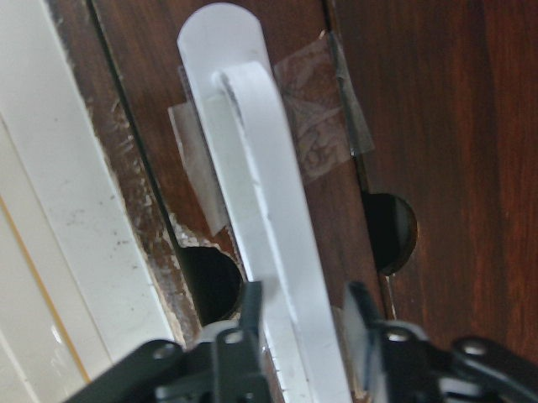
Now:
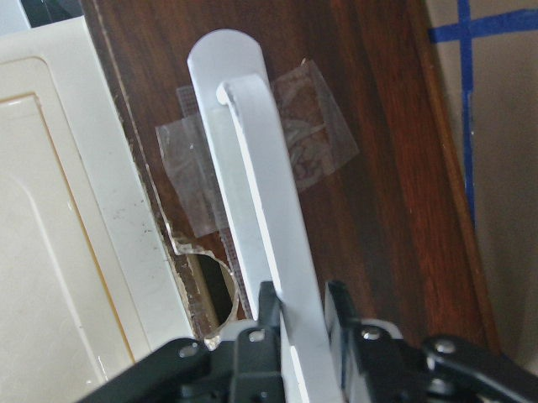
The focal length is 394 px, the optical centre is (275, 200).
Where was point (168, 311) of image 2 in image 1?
hidden
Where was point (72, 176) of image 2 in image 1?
out of view
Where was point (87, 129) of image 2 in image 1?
[15, 79]
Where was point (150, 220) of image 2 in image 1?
[125, 227]
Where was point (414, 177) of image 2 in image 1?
[517, 166]
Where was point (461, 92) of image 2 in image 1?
out of view
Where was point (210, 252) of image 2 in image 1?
moved
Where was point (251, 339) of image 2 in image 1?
on the gripper
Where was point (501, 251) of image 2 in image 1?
out of view
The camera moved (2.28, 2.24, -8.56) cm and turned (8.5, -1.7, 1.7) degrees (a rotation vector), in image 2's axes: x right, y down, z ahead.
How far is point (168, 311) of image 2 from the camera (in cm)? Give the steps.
Same point in image 1: hidden, so can't triangulate
Depth ≈ 24.1 cm
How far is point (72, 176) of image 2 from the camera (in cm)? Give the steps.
Same point in image 1: out of view, so can't triangulate
Depth ≈ 22.4 cm
